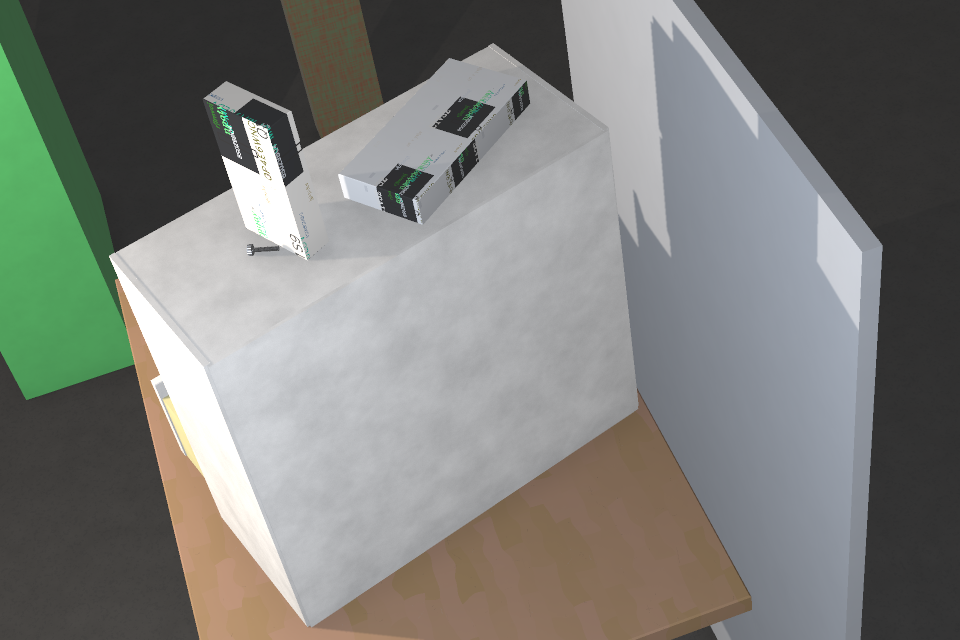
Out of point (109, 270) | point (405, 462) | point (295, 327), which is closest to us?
point (295, 327)

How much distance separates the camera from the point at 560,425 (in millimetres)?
1908

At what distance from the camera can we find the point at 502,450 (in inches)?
73.44

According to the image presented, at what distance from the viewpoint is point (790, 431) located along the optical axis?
72.05 inches

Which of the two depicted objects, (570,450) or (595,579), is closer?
(595,579)

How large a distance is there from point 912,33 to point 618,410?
78.96 inches

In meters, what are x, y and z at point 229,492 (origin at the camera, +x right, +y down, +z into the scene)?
(-0.282, 0.194, 1.797)

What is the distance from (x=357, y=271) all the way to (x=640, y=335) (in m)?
0.939

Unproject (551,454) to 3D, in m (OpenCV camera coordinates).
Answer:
(0.086, 0.163, 1.930)

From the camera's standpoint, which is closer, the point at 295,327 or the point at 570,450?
the point at 295,327

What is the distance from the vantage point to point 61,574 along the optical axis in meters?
2.909

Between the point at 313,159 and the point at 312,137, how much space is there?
2005 mm

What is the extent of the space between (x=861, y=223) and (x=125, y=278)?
73.1 cm

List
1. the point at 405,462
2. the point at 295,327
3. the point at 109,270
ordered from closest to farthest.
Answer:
1. the point at 295,327
2. the point at 405,462
3. the point at 109,270

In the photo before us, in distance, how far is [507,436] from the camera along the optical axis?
6.089 ft

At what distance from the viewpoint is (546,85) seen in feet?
5.678

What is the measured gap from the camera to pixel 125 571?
2893 millimetres

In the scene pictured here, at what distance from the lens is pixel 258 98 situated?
150.6 centimetres

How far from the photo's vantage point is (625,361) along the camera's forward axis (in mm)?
1915

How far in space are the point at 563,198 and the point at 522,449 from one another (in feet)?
1.151

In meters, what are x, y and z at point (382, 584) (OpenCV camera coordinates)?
(-0.114, 0.308, 1.860)

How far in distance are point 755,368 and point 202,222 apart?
2.210 feet
